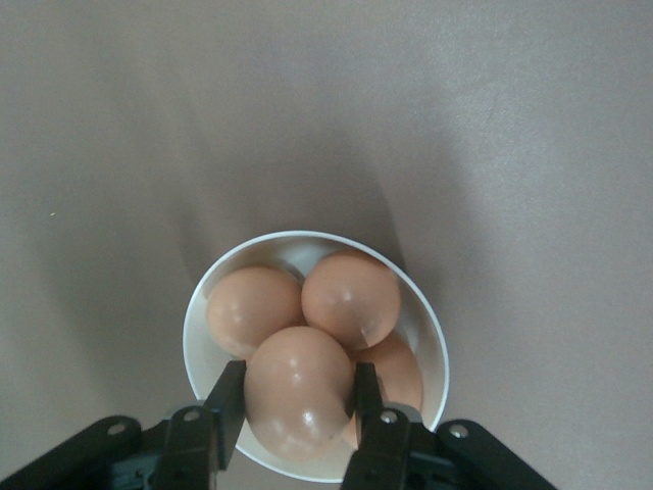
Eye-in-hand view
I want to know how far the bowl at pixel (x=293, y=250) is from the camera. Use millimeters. 186 mm.
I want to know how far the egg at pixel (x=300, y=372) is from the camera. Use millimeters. 137 mm.
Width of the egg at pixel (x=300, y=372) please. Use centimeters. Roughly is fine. 4 cm.
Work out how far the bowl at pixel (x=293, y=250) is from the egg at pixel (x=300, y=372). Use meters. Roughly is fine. 0.06 m.
